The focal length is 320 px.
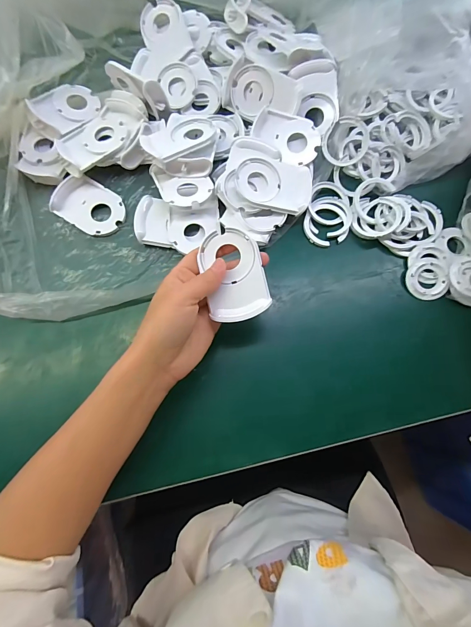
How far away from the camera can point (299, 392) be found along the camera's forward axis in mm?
330

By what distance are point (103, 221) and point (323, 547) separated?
38.8 cm

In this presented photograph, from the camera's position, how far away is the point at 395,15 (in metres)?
0.367

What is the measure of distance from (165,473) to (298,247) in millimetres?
269

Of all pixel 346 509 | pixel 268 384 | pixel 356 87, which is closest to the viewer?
pixel 268 384

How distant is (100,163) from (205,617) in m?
0.433

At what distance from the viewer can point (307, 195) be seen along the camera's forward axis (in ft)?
1.149

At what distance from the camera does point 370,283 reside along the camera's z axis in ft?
1.140

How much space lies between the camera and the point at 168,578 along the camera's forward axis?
14.76 inches

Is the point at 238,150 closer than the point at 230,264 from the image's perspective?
No

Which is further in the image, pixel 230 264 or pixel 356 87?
pixel 356 87

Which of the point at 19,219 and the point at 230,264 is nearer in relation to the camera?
the point at 230,264

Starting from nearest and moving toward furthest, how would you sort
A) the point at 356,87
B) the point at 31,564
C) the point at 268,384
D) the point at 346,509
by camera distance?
the point at 31,564
the point at 268,384
the point at 356,87
the point at 346,509

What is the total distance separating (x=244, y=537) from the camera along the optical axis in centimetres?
37.5

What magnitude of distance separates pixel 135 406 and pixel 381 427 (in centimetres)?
24.5

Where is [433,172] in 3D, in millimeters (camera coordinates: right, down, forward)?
(231, -166, 371)

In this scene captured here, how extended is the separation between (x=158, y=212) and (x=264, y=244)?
125mm

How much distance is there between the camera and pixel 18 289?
346 mm

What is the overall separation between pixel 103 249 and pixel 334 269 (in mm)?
262

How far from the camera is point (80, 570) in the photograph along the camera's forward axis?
30.48 inches

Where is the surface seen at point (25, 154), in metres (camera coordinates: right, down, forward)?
(-0.252, -0.192, 0.382)

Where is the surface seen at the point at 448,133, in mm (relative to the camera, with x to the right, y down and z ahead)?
(233, -198, 348)

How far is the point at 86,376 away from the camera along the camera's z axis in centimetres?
32.5
